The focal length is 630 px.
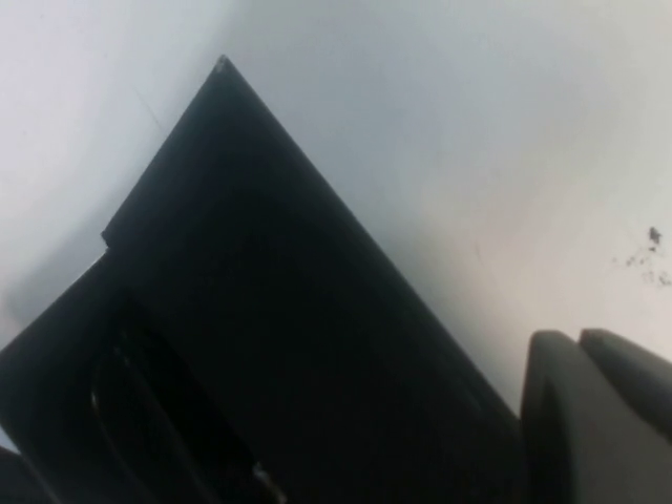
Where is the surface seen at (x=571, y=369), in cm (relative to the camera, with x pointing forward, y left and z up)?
(8.9, -3.3, -1.4)

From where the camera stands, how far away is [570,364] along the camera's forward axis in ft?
0.299

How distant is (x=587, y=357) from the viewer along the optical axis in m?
0.095

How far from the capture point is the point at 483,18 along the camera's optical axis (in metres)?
0.187

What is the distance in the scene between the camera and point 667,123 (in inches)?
6.99

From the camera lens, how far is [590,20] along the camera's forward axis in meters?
0.179

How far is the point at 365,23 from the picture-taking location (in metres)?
0.197

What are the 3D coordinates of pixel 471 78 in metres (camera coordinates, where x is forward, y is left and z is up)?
(0.190, -0.041, 0.056)

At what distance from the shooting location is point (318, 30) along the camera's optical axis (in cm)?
20.2

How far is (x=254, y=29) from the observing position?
0.687 ft

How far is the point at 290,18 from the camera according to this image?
0.672 feet

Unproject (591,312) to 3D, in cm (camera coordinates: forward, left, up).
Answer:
(18.5, -7.4, -1.3)
